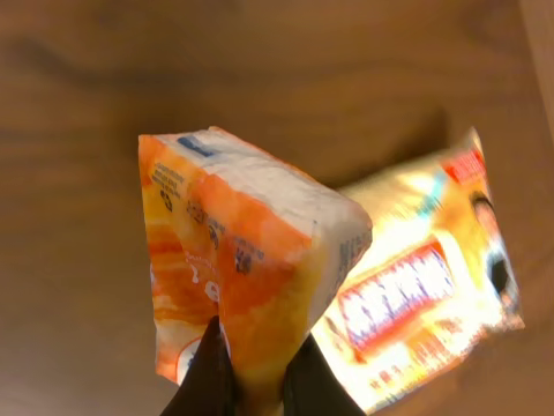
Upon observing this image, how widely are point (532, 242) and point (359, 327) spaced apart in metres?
0.22

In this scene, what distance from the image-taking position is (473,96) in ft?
1.04

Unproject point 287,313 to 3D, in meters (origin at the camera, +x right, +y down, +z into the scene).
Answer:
(0.002, 0.019, 0.067)

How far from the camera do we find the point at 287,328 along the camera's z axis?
2.69 inches

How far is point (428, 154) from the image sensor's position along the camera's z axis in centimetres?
28.9

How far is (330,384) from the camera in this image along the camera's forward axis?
0.200ft

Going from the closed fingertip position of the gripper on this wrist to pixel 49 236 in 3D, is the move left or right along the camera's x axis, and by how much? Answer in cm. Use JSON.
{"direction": "left", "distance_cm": 10.4}

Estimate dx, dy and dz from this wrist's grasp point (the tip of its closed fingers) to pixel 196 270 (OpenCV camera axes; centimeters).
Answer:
(-1.3, -1.7, 0.6)

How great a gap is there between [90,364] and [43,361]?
22 millimetres

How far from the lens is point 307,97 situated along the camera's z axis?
0.807ft

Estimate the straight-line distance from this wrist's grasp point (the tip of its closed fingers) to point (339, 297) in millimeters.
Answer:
119

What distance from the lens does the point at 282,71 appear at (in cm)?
23.9

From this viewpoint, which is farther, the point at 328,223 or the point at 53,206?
the point at 53,206

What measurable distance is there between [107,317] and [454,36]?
0.32 meters

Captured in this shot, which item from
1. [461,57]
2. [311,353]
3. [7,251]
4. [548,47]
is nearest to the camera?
[311,353]

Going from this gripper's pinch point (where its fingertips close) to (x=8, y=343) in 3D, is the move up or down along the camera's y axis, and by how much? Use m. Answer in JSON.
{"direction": "down", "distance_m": 0.030}

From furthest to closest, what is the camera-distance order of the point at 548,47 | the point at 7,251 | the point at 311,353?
1. the point at 548,47
2. the point at 7,251
3. the point at 311,353

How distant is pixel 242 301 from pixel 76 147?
0.15 meters

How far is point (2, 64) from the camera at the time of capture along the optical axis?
0.17 m

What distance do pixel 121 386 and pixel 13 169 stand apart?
0.399 ft

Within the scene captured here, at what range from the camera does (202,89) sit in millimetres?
214

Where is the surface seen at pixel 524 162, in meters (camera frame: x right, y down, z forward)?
(0.212, -0.039, 0.340)

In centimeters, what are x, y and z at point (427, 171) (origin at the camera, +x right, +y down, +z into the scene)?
(9.5, -2.3, 24.6)

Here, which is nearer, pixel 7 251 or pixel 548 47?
pixel 7 251

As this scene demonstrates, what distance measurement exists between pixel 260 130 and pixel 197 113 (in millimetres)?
40

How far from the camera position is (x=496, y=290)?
241 millimetres
